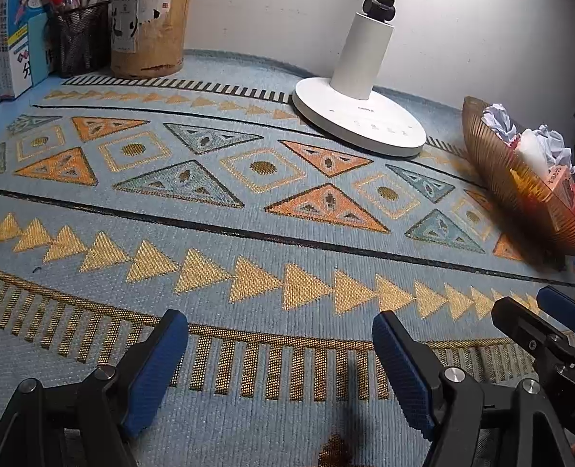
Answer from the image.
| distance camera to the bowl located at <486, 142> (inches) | 8.9 |
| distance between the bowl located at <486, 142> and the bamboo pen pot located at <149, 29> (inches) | 14.4 |
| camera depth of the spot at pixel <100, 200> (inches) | 6.1 |
